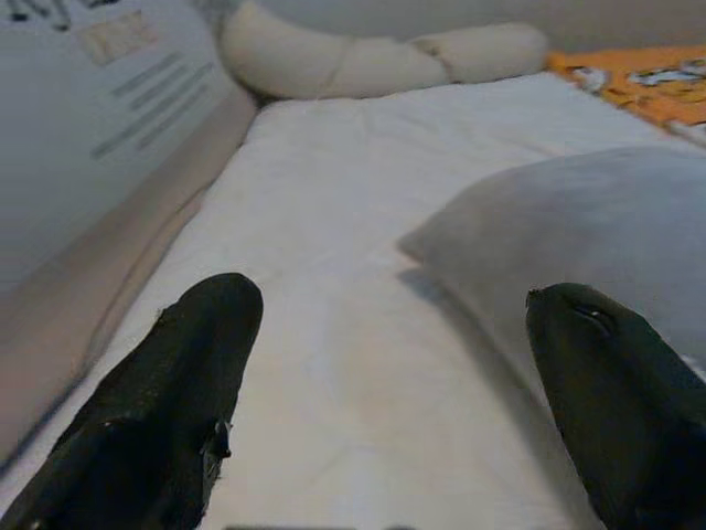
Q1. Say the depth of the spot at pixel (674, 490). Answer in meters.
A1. It's roughly 0.061 meters from the lens.

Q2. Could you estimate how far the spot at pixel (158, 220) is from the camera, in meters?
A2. 0.548 meters.

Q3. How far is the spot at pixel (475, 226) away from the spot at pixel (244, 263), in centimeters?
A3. Close to 26.9 centimeters.

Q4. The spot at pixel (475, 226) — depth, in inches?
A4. It's roughly 13.2 inches from the lens.

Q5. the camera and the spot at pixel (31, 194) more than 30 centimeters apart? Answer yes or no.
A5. yes

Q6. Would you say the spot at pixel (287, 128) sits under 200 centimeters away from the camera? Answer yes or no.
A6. yes

